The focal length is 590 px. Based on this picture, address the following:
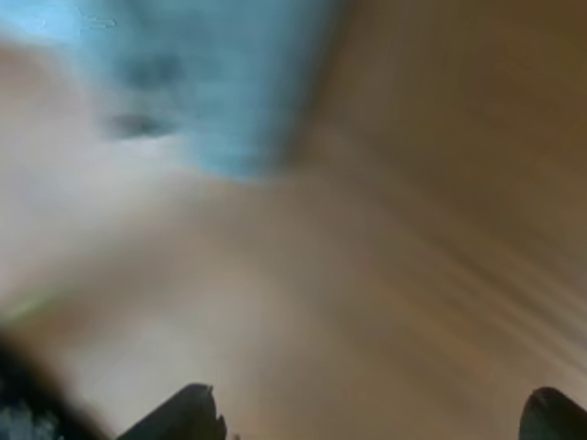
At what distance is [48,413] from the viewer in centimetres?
52.8

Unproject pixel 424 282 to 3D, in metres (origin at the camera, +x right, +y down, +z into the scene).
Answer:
(0.056, 0.027, 0.247)

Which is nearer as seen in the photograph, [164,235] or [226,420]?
[164,235]

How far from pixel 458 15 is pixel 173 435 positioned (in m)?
0.17

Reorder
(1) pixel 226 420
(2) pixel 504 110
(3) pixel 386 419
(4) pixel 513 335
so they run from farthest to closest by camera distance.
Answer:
(1) pixel 226 420, (3) pixel 386 419, (4) pixel 513 335, (2) pixel 504 110

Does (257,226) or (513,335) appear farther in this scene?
(257,226)

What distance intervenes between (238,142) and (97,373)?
0.28 metres

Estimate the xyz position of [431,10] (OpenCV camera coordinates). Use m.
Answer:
(0.049, -0.074, 0.202)

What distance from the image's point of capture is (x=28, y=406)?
53.3 cm

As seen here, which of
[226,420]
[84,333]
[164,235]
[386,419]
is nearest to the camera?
[386,419]

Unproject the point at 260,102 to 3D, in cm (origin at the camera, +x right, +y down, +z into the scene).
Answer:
(-1.3, -5.1, 25.6)

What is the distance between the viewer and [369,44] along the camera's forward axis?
0.731 feet

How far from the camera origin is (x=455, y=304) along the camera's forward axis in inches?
9.51

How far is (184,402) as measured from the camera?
0.284ft

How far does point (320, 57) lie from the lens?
23.9 cm

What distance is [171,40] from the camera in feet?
0.86

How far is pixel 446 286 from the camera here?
9.48 inches

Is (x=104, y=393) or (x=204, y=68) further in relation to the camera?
(x=104, y=393)

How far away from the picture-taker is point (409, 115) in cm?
22.3

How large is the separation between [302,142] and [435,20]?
0.08 meters

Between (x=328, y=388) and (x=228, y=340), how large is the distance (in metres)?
0.07

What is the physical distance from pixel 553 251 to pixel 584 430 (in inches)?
5.76

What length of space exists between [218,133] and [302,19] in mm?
70
